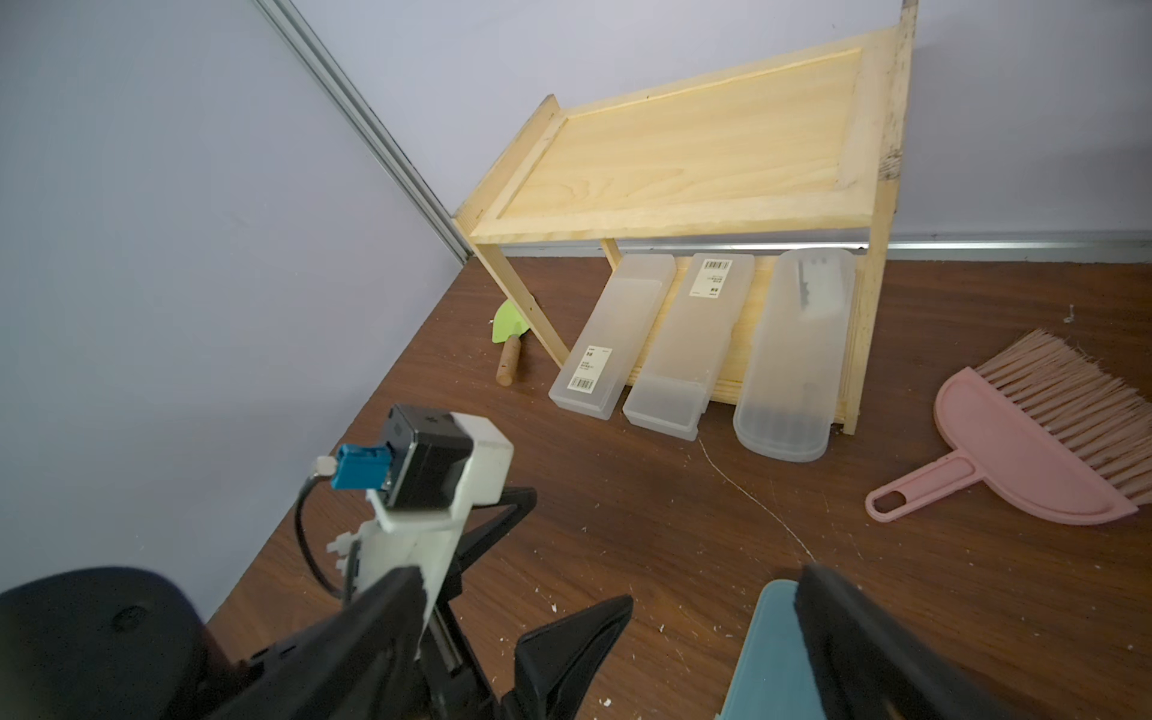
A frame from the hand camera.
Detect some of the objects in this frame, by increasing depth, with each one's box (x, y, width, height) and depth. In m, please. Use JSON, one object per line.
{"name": "wooden shelf rack", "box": [454, 0, 463, 433], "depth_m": 0.240}
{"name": "light blue plastic object", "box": [719, 580, 107, 140], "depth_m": 0.271}
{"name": "clear plastic container", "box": [733, 248, 123, 214], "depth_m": 0.344}
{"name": "clear plastic container", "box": [623, 253, 132, 187], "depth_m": 0.397}
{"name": "clear plastic container", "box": [549, 254, 127, 165], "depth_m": 0.451}
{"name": "green hand trowel", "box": [492, 300, 37, 87], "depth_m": 0.644}

